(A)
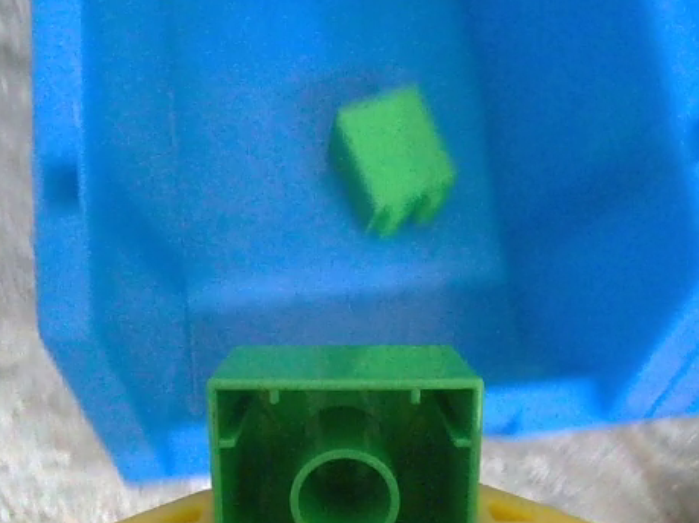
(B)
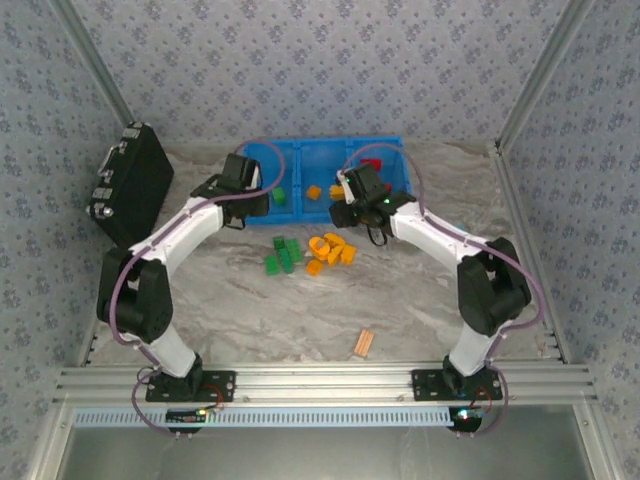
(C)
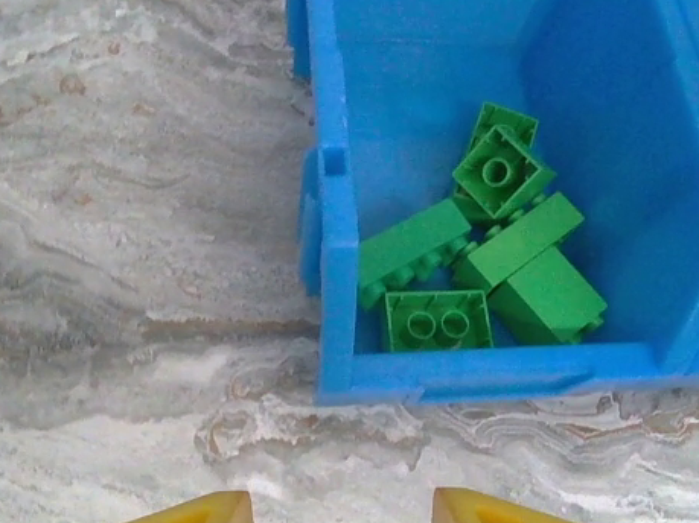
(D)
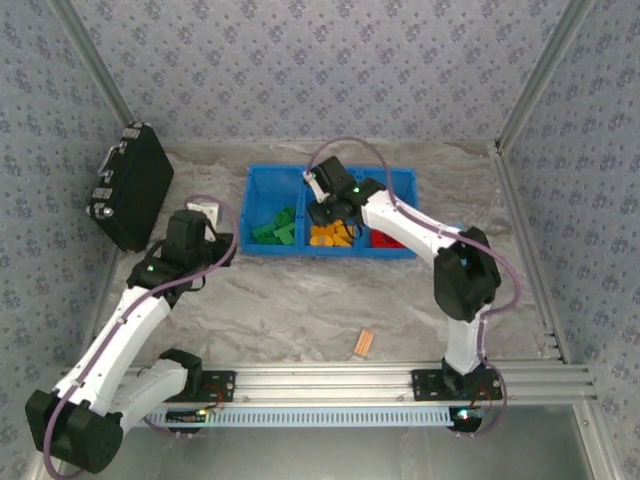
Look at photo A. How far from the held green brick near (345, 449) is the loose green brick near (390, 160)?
0.155 m.
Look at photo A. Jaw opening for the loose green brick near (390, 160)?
0.040 m.
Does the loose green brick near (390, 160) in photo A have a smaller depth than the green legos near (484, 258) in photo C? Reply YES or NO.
YES.
